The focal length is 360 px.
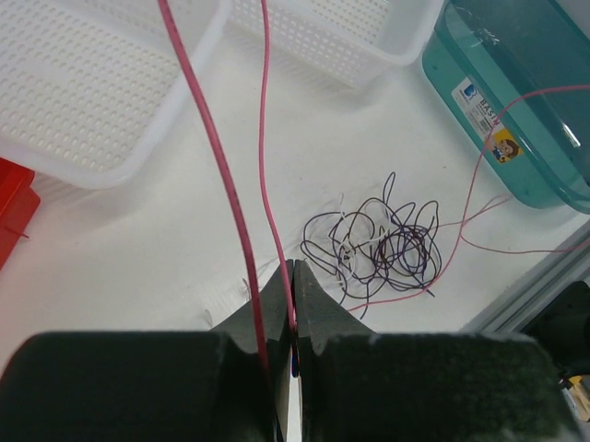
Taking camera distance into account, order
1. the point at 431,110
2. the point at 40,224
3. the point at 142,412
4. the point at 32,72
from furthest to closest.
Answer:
the point at 431,110 > the point at 32,72 > the point at 40,224 > the point at 142,412

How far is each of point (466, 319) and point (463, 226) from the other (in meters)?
0.12

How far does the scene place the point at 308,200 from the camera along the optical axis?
1.451ft

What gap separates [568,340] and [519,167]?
222 mm

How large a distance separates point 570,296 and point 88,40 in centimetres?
70.0

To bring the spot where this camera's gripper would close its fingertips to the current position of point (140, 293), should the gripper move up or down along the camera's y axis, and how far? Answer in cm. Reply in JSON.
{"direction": "down", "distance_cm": 5.1}

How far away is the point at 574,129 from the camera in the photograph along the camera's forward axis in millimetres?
585

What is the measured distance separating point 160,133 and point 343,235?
0.767 ft

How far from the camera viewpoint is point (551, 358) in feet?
1.42

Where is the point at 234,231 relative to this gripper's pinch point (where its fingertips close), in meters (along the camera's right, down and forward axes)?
(-0.069, -0.012, 0.259)

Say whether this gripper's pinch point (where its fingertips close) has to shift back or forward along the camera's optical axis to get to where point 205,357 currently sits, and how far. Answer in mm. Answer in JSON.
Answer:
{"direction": "back", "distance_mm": 118}

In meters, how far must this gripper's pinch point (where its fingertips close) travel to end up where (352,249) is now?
0.29

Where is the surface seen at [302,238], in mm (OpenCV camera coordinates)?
(7, 13, 426)

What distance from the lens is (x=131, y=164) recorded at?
0.30 meters

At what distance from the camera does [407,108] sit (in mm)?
524

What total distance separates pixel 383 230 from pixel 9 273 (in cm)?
40.2

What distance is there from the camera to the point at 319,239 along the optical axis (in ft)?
1.41

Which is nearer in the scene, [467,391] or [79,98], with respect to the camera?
[467,391]

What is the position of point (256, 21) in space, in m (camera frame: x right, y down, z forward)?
(-0.052, -0.264, 0.462)

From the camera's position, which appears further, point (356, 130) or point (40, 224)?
point (356, 130)

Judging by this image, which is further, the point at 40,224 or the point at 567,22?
the point at 567,22

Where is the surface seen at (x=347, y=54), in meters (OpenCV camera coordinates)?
(0.060, -0.207, 0.434)

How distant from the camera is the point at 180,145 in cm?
42.2

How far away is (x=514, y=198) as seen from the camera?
1.719ft

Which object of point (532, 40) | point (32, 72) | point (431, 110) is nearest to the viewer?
point (32, 72)

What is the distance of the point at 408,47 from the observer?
42.5 cm

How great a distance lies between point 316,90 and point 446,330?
13.92 inches
